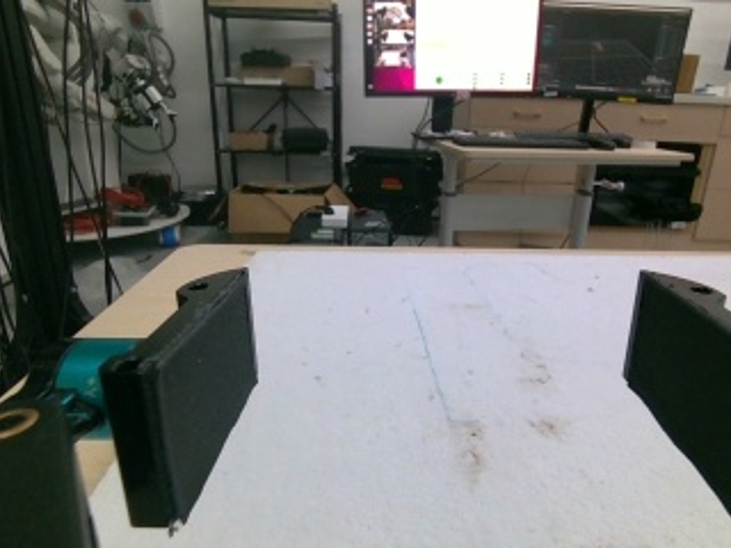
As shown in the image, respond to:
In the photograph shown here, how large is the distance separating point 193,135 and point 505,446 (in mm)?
3292

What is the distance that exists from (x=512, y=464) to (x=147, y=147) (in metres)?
3.355

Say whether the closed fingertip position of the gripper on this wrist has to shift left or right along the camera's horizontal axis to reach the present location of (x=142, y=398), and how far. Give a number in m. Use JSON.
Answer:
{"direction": "left", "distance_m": 0.045}

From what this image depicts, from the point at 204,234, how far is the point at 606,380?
283.3 cm

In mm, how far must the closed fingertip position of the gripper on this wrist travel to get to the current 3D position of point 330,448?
120

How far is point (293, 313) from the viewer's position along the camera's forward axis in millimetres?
336

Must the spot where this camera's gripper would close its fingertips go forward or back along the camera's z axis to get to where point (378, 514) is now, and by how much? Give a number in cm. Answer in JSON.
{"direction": "forward", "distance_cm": 6.2}

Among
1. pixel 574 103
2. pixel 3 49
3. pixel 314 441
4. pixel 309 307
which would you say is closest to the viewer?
pixel 314 441

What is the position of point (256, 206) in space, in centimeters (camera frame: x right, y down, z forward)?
(-55.1, -34.5, 257.5)

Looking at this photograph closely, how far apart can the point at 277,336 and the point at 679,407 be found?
245 millimetres

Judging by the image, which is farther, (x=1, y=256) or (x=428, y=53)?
(x=428, y=53)

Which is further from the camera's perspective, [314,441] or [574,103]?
[574,103]

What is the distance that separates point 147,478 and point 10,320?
1.172m

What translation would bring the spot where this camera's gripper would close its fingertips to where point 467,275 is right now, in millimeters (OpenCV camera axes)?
(69, -6, 299)

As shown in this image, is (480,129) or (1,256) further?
(480,129)

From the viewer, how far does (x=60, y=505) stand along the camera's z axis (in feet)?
0.156

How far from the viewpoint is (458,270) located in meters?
0.420

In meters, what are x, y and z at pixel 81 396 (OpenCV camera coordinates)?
(-0.041, 0.018, 0.074)

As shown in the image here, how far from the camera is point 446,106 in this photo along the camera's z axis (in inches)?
71.43

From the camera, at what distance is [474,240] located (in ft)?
9.384

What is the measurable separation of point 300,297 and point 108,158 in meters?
2.818

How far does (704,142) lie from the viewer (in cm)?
249.2

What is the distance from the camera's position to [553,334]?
12.14 inches

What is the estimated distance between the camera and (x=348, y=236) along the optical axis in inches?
66.60

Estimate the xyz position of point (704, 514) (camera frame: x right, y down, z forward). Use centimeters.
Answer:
(12.2, 8.7, 17.1)

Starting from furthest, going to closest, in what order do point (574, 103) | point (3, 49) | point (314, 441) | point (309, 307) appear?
point (574, 103) → point (3, 49) → point (309, 307) → point (314, 441)

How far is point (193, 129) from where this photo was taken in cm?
314.2
